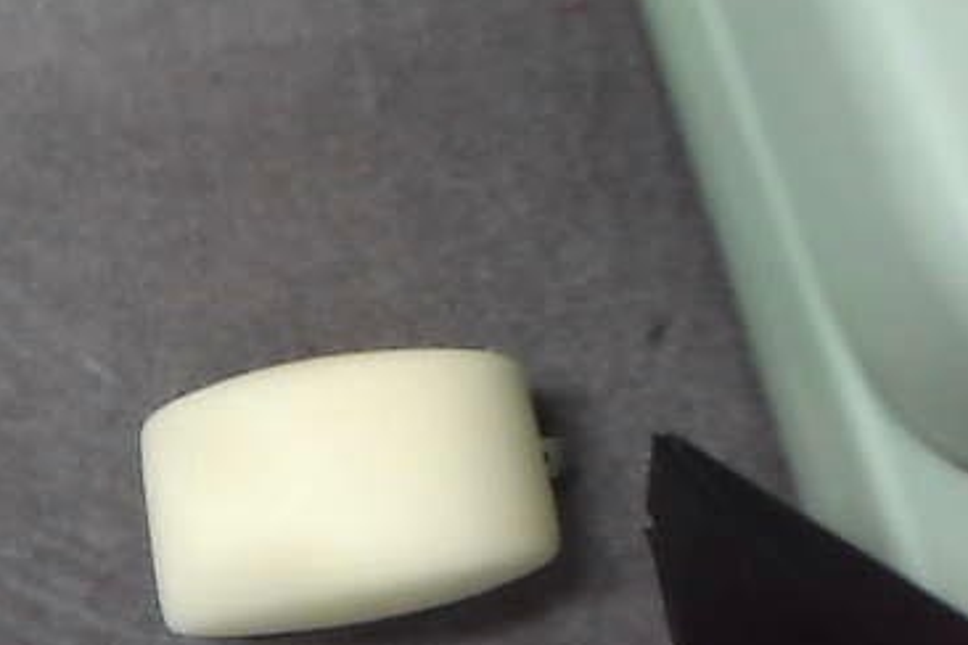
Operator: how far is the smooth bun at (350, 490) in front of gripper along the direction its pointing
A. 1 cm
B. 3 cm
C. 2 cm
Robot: B
